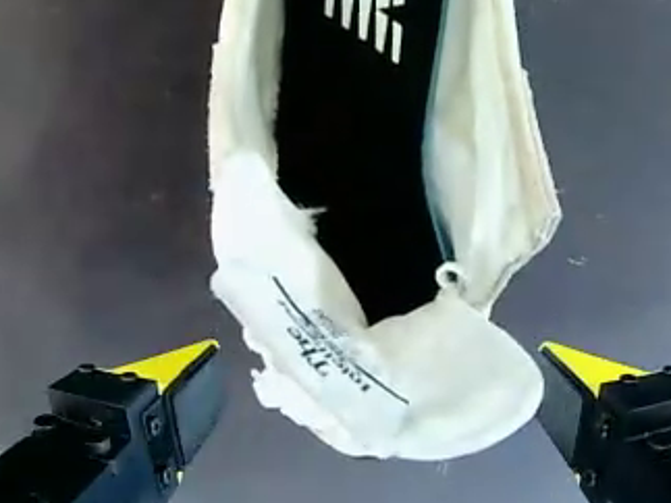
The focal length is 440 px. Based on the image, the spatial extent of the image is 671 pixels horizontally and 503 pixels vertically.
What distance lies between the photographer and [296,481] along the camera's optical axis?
32.0cm

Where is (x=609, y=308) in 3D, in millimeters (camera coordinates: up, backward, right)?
(-40, -230, 166)

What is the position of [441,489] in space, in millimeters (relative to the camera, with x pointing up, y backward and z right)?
(-199, -316, 80)

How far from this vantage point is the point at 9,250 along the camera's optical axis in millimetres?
250

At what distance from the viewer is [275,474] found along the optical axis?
0.32 meters

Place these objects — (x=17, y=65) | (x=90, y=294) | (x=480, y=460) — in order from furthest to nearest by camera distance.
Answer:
(x=480, y=460)
(x=90, y=294)
(x=17, y=65)

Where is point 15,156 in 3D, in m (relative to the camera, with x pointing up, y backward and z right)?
(0.050, -0.218, -0.204)

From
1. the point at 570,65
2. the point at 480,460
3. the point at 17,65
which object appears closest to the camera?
the point at 570,65

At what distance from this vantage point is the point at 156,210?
22.4 cm

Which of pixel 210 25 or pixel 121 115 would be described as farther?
pixel 121 115

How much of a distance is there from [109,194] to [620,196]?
281 mm

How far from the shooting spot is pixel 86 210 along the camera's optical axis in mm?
229

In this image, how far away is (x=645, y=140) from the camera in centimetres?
18.3

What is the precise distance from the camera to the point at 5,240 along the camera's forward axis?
24.7cm

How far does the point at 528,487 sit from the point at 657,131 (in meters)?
0.30

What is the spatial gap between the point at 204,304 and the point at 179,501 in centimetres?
25.9

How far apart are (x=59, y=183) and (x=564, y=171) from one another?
0.28m

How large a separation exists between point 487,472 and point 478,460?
0.071 feet

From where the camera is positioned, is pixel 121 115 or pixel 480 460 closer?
pixel 121 115

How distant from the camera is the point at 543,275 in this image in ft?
0.73

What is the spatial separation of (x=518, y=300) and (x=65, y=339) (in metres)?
0.31

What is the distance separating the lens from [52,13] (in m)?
0.18

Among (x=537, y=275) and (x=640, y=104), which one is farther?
(x=537, y=275)
